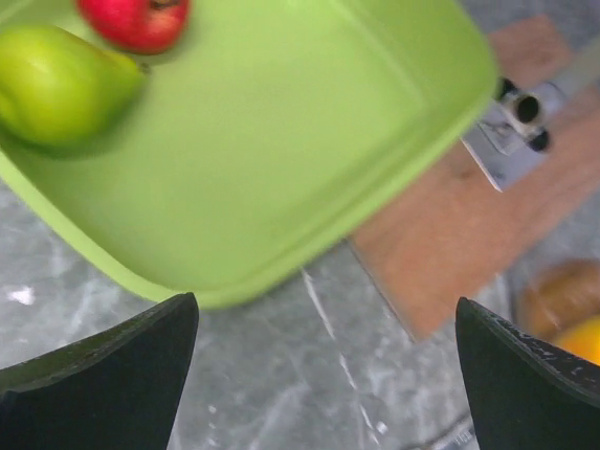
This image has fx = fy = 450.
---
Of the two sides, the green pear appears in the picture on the left.
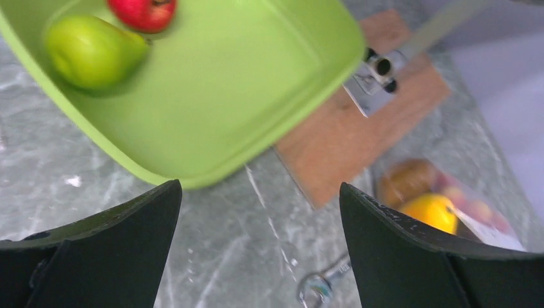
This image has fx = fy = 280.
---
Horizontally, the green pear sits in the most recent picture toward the left.
